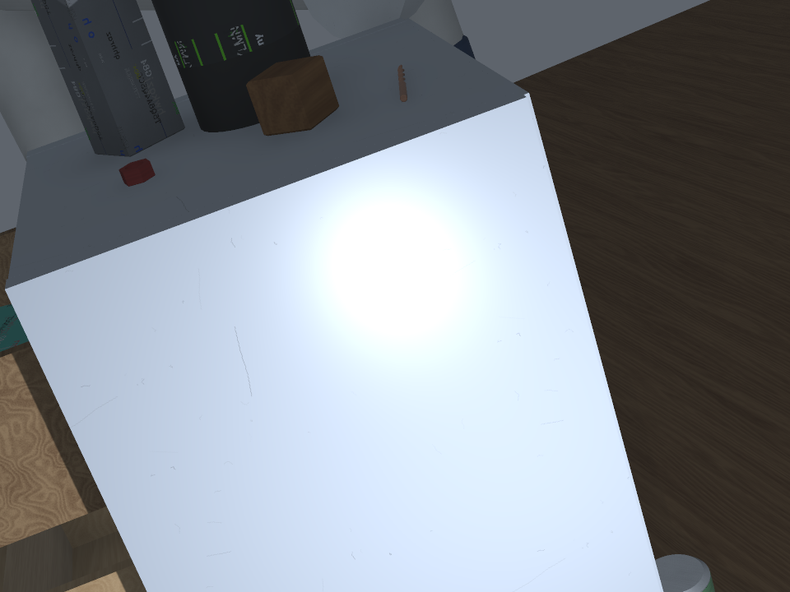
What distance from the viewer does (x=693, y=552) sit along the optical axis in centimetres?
253.7

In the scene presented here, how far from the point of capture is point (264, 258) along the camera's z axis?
0.63 meters

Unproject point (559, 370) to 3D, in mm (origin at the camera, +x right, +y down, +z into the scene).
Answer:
(87, 39, 684)

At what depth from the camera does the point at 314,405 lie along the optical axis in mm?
659

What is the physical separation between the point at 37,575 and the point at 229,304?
273mm

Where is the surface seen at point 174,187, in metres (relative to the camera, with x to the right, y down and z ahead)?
(-0.115, -0.056, 0.672)

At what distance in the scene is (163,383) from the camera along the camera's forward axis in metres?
0.64

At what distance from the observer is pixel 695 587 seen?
92.7cm

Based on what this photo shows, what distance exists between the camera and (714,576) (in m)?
2.45

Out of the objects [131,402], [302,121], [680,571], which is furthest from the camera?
[680,571]

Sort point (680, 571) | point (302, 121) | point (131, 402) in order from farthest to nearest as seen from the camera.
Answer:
point (680, 571) > point (302, 121) > point (131, 402)

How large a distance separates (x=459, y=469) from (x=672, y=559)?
335mm

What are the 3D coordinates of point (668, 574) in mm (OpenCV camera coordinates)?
(200, 203, 947)

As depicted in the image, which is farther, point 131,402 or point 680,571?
point 680,571

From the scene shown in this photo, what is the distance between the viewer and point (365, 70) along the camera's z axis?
77.5cm

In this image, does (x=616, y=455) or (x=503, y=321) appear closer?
(x=503, y=321)

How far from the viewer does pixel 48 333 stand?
2.018 ft

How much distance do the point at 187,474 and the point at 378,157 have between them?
0.19 m

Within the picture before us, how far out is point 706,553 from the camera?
99.26 inches

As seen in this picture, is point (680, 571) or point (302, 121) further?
point (680, 571)

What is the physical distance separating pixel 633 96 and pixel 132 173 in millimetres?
4620

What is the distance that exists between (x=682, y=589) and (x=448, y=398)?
346 mm

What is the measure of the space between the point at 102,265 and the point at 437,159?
0.549 feet
